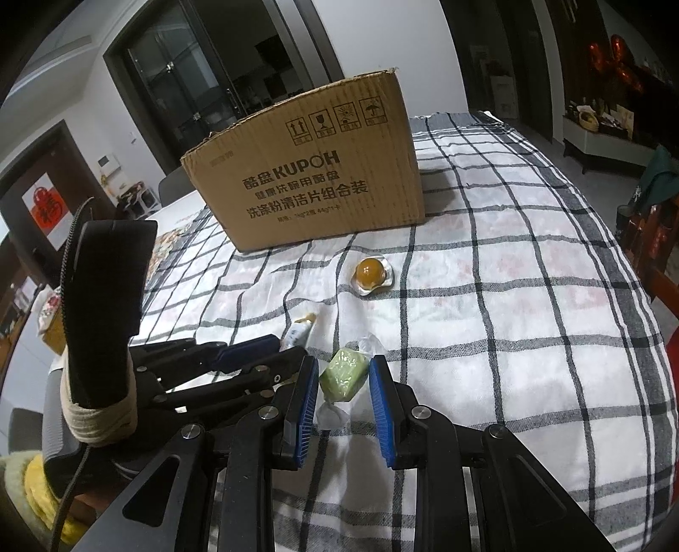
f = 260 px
1. Name the wider object in real life: the pale green sweet at pixel <345, 374> or the box at pixel <326, 161>. Return JSON.
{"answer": "box"}
2. To head to the box at pixel <326, 161>, should the checked cloth at pixel <514, 315> move down or up in the image? Return JSON.
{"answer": "up"}
3. Reply with right or left: which side of the pale green sweet at pixel <345, 374> is the checked cloth at pixel <514, 315> on in the image? Return JSON.
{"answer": "right"}
4. If the box at pixel <326, 161> stays put, which way does the checked cloth at pixel <514, 315> go to reach it, right or left? Return JSON.
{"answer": "left"}
5. In camera depth, does carrying the pale green sweet at pixel <345, 374> to the box at pixel <326, 161> take it farther from the lens or closer to the lens? Return JSON.
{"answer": "farther"}
